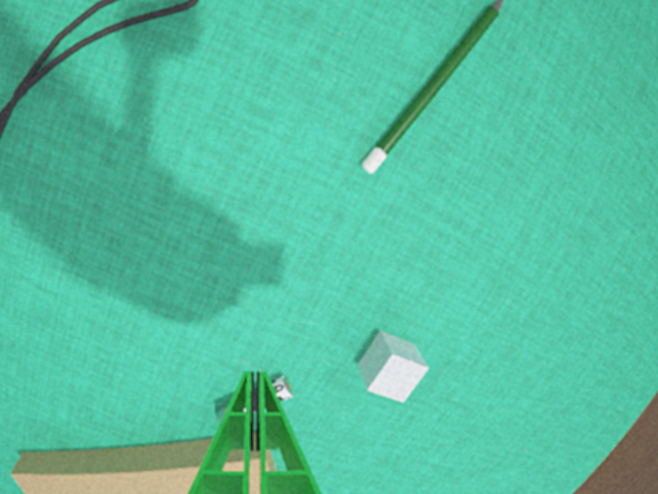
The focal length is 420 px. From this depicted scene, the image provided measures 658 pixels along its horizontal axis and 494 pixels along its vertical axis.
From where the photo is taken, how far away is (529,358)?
0.957 feet

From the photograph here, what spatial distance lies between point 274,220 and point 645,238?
0.291 m

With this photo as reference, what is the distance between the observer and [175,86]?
0.632 ft

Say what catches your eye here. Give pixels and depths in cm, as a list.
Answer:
- block (391,367): 23.6 cm
- pen (432,87): 20.8 cm

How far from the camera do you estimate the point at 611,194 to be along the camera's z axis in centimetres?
25.9

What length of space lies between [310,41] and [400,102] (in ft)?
0.186

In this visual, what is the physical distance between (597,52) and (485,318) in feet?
0.635

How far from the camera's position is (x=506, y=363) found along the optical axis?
288 mm

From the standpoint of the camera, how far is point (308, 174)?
0.220 metres

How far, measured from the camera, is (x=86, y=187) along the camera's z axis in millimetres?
200

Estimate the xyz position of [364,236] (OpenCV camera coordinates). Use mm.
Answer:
(20, -6, 237)

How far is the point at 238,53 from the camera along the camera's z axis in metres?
0.193

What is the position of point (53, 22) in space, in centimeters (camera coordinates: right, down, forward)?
(-13.9, -12.2, 16.7)

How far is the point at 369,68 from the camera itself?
20.7cm
